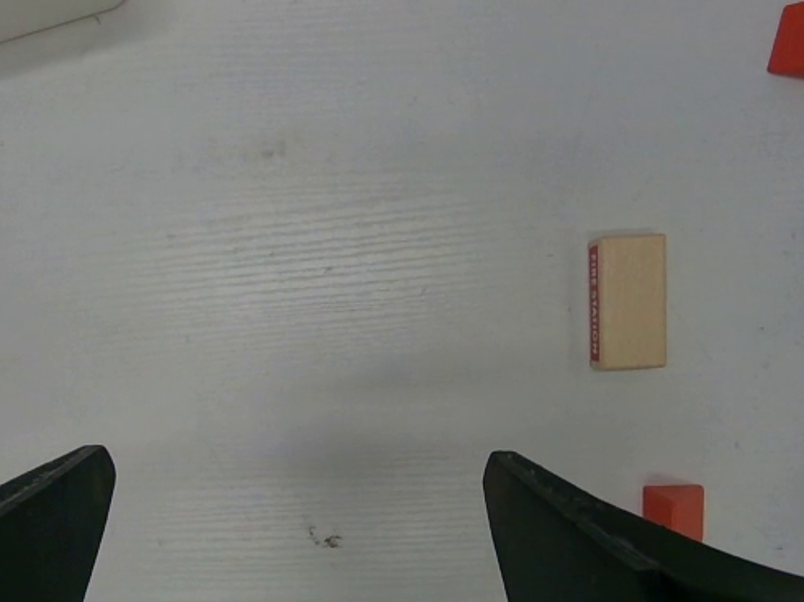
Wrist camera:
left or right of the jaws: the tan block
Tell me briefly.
It's right for the tan block.
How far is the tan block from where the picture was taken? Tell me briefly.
27.9 cm.
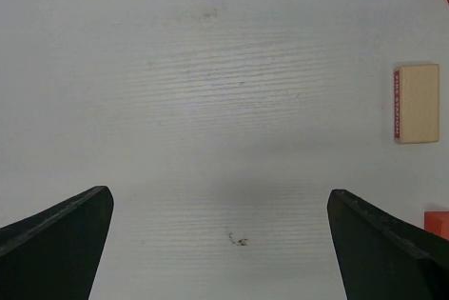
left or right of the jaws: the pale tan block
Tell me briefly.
It's right for the pale tan block.
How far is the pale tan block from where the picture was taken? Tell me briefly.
27.7 cm.
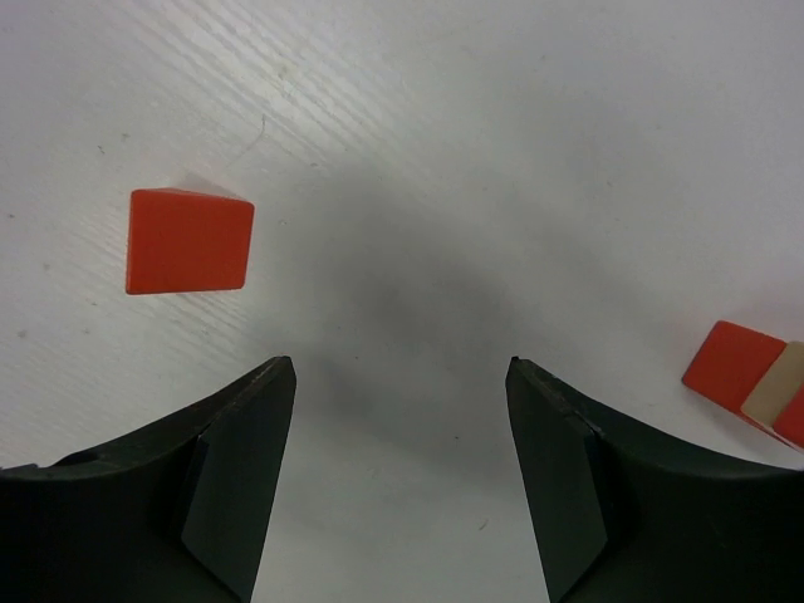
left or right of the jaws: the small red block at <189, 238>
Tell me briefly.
It's left for the small red block at <189, 238>.
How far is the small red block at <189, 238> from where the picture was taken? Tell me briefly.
15.0 cm.
